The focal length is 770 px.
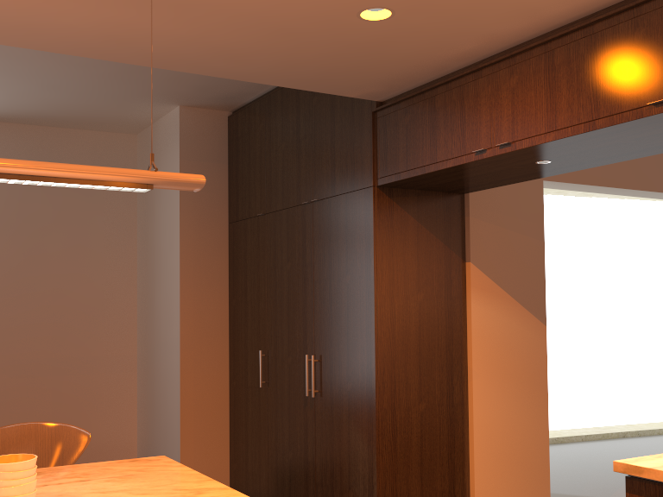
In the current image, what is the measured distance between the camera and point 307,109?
15.8 ft

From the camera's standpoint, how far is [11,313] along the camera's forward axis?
5.97 m

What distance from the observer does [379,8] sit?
9.56 feet

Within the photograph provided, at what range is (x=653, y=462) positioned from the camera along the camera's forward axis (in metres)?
2.74

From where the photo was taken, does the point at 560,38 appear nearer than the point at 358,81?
Yes

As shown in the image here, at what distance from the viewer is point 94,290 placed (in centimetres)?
630

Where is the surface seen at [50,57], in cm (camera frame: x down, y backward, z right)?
(-115, -456, -169)

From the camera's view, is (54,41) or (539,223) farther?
(539,223)

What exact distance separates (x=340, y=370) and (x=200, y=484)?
207cm

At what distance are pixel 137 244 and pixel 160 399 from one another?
1388mm

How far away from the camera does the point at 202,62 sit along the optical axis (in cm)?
348

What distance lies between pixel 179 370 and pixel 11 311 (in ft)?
5.06

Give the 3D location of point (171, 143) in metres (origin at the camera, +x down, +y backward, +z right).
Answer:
(-0.80, -5.82, -1.22)

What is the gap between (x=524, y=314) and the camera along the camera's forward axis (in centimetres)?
464

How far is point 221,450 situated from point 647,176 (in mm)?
3582

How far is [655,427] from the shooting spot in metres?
9.07

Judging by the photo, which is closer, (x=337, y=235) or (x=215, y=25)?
(x=215, y=25)

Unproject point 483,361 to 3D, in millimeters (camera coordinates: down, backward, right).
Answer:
(657, -4449, 878)

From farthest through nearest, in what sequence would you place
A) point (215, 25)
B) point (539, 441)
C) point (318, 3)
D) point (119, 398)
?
point (119, 398) > point (539, 441) > point (215, 25) > point (318, 3)

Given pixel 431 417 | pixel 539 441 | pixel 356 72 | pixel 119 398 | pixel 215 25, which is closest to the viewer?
pixel 215 25

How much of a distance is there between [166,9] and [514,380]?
2.92 metres

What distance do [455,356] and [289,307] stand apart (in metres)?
1.15

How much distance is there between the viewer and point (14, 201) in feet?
19.8
